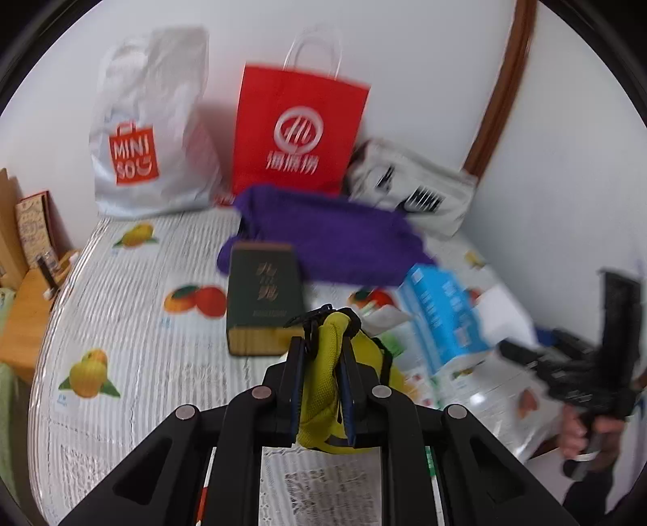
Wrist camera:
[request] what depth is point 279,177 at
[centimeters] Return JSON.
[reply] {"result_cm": 45.1}
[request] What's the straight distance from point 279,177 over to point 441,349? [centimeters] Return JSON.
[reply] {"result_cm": 40.7}
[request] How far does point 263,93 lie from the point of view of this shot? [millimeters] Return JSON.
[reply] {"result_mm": 324}
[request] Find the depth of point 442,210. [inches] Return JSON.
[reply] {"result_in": 20.9}
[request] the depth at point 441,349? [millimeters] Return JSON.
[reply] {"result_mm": 276}
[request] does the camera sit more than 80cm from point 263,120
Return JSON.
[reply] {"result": false}
